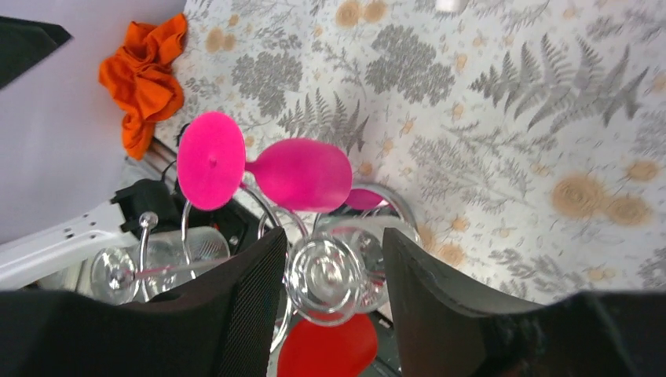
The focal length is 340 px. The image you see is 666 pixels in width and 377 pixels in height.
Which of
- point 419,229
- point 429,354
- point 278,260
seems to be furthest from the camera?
point 419,229

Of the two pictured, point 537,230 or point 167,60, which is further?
point 167,60

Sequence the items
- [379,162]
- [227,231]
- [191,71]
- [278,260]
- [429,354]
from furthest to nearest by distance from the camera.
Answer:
1. [191,71]
2. [227,231]
3. [379,162]
4. [278,260]
5. [429,354]

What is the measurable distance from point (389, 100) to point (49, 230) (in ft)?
1.614

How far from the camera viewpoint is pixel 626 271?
1.044ft

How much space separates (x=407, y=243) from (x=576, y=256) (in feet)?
1.023

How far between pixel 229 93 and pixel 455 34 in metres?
0.381

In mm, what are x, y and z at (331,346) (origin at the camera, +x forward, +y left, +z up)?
(329, 5, -150)

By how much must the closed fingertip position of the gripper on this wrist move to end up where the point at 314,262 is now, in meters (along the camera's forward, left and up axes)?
(0.064, 0.013, -0.026)

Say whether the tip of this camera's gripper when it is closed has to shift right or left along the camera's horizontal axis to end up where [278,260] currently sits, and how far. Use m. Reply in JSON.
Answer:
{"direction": "left", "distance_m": 0.021}

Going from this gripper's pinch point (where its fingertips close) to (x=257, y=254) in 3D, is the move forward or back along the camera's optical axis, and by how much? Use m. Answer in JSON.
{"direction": "back", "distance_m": 0.041}

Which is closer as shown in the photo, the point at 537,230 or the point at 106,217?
the point at 537,230

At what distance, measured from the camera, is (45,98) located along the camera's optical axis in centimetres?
60.3

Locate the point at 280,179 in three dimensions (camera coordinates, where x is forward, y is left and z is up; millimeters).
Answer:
(316, 51, 12)

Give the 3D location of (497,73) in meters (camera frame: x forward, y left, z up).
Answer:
(0.377, -0.180, 0.133)

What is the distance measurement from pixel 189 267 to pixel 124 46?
1.712 feet

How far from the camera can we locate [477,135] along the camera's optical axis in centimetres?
38.8

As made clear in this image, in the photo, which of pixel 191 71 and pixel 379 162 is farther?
pixel 191 71

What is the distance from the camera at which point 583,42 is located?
1.109 feet

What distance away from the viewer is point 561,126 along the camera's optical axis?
1.137ft

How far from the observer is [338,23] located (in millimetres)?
482

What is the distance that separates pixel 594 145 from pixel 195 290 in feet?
1.278

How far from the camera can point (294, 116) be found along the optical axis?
52.0 cm

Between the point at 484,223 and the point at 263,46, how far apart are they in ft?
1.419

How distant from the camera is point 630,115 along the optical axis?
319mm

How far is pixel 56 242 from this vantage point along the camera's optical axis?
0.442 meters

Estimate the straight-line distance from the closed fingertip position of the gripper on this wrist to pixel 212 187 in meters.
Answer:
0.143
